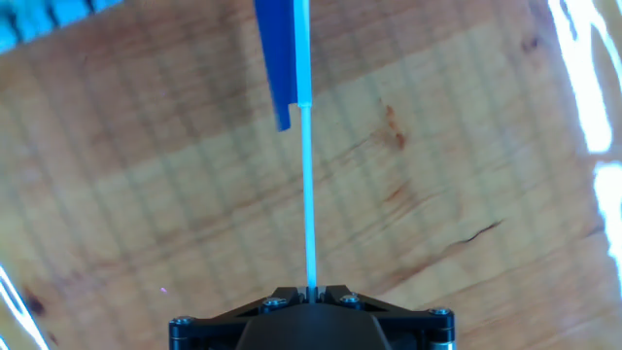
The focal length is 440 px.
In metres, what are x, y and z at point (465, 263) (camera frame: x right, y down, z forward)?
(0.178, 0.098, 0.521)

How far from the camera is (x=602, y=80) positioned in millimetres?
507

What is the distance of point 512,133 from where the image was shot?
1.661 ft

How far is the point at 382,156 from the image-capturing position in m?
0.497

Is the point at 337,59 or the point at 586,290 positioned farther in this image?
the point at 586,290

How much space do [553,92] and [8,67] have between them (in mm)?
593

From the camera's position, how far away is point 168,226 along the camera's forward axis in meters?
0.486

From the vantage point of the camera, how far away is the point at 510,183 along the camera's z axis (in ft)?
1.684

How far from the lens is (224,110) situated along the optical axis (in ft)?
1.565

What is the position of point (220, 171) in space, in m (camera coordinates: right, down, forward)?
(-0.105, -0.010, 0.484)

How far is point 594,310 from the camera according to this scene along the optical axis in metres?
0.541

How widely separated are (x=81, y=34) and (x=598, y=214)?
61.6 cm

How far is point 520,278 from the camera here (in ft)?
1.735

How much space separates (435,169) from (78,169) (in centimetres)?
39.3

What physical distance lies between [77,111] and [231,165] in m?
0.169

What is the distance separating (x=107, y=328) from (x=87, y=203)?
0.465 ft

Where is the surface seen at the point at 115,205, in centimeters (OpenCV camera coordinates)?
(-21.7, 2.7, 47.9)

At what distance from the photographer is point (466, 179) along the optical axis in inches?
20.02

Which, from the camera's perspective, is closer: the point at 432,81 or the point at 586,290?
the point at 432,81

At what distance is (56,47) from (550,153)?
554mm

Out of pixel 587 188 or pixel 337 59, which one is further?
pixel 587 188
